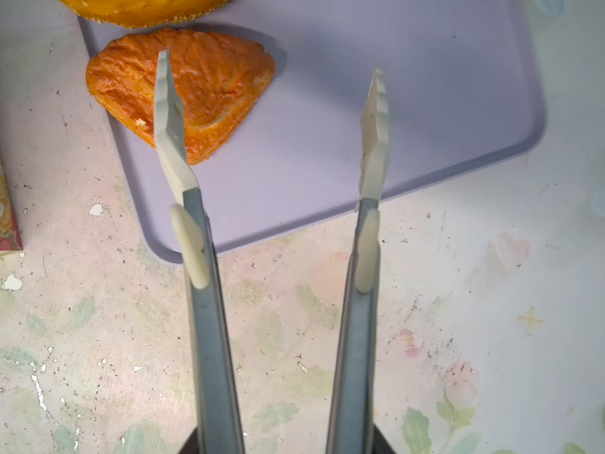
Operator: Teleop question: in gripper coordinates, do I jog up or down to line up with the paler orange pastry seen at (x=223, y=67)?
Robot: up
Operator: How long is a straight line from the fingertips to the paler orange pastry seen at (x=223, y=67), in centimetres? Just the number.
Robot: 24.3
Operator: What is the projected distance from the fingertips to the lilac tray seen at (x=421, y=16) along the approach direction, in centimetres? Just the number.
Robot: 29.6
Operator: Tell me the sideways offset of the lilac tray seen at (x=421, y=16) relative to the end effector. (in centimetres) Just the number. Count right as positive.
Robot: 13.3
